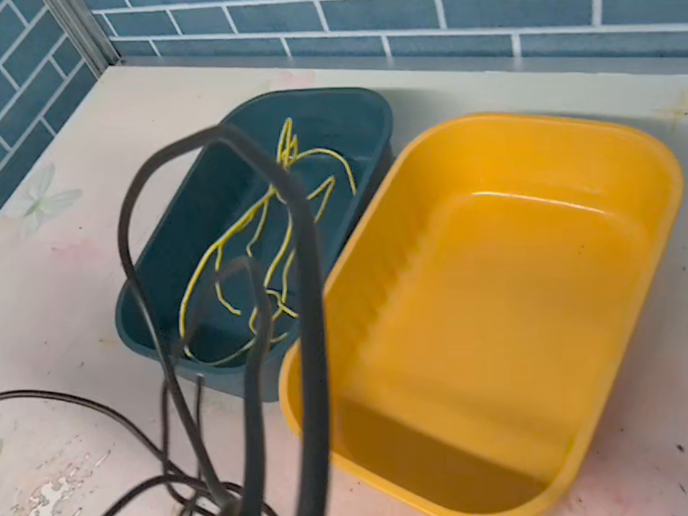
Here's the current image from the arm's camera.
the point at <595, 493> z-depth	0.351 meters
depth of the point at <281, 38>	0.696 meters
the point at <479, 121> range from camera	0.445 meters
